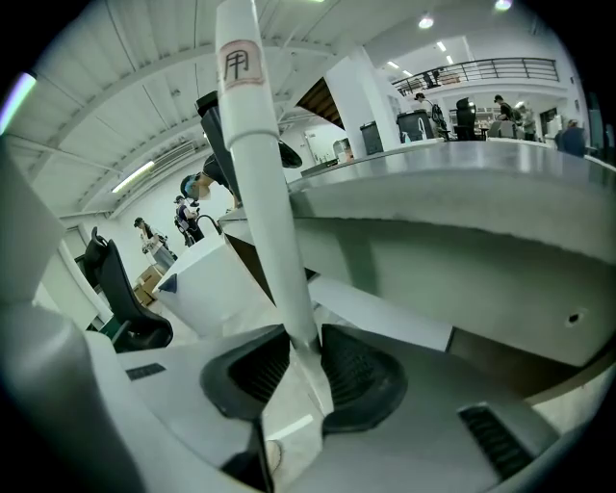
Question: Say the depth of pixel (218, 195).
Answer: Roughly 344.5 cm.

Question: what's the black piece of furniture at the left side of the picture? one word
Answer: chair

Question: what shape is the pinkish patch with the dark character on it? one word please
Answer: square

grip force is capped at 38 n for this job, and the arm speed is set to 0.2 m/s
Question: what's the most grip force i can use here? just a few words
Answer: 38 n at most

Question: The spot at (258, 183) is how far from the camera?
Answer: Roughly 6.2 cm.

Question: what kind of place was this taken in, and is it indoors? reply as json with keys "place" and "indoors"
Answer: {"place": "open workspace", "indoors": true}

